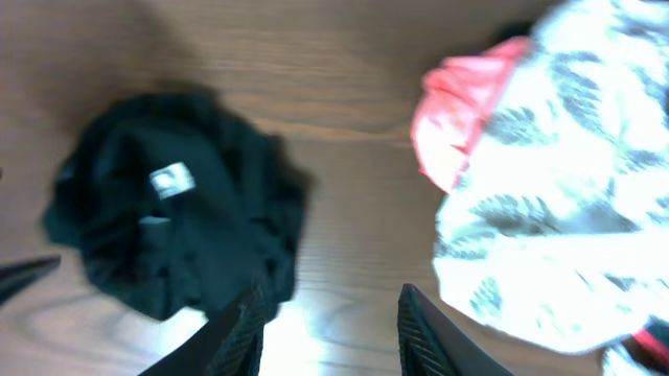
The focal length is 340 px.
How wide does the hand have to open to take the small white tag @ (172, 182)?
0.036 m, roughly.
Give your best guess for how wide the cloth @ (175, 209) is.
Best guess: 0.253 m.
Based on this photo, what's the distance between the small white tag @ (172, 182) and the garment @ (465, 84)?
Approximately 0.315 m.
